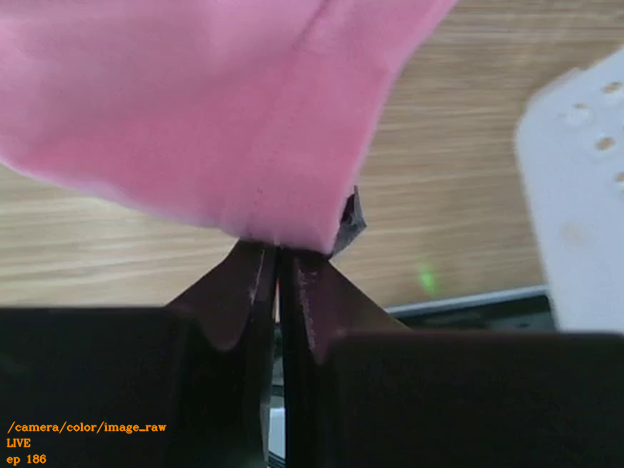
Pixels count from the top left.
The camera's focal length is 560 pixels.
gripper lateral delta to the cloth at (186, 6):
Left by 20 mm
